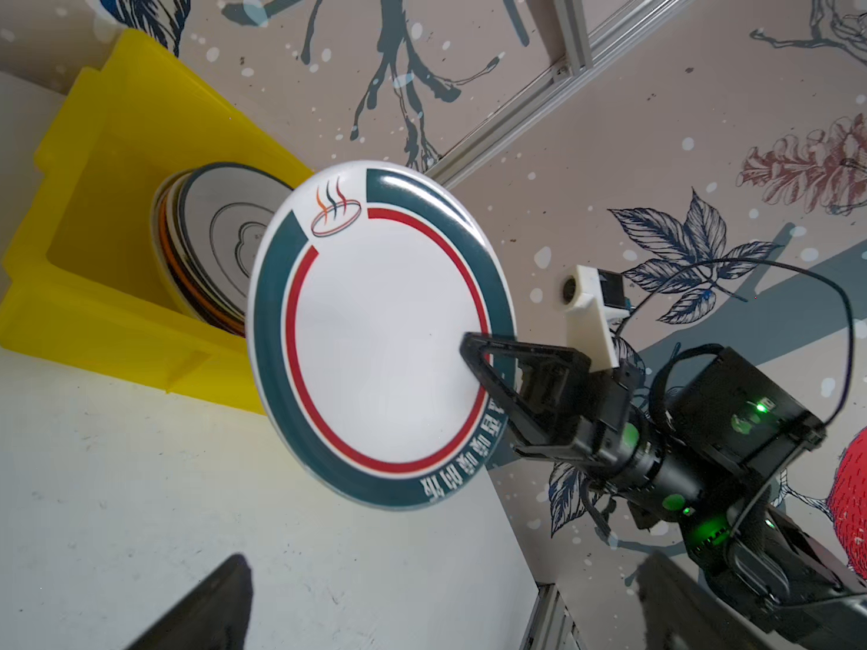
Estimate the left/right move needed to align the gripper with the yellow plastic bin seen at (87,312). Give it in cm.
18.7 centimeters left
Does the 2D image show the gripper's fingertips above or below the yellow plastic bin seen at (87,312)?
Below
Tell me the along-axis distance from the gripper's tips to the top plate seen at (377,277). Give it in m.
0.159 meters
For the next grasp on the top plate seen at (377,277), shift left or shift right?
Left
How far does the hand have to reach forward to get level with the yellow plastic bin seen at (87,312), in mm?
137 millimeters
